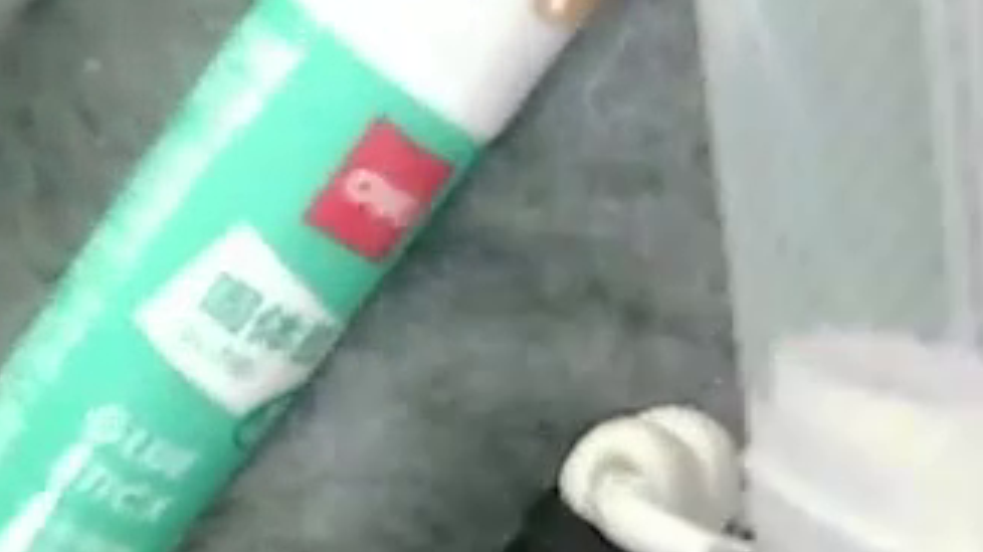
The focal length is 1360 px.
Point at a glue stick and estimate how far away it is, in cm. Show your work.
Position in the image: (390, 46)
Opposite edges: (140, 163), (352, 312)
Span in the image = √((352 − 140)² + (312 − 163)²) = 259 px
Real span ≈ 2.4 cm
Depth = focal length × real span / span in the image = 1360 × 2.4 / 259 = 12.6 cm
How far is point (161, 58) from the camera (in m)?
0.130
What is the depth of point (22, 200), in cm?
13.5
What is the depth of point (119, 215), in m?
0.127
